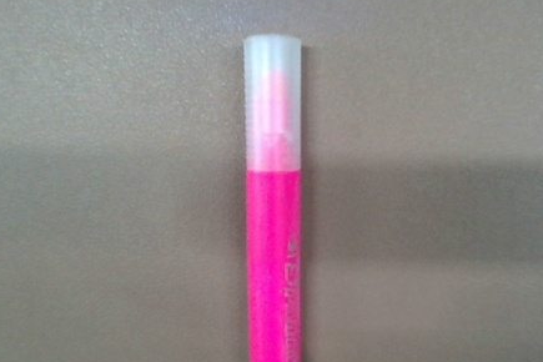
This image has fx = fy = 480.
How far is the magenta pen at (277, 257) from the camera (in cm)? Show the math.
True size ≈ 1.4 cm
Opposite edges: (247, 257), (300, 257)
Apparent size = 300 − 247 = 53 px
Depth = focal length × true size ÷ apparent size = 480 × 1.4 ÷ 53 = 12.7 cm
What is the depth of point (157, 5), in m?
0.133
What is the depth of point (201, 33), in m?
0.134
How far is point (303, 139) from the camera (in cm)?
13.9
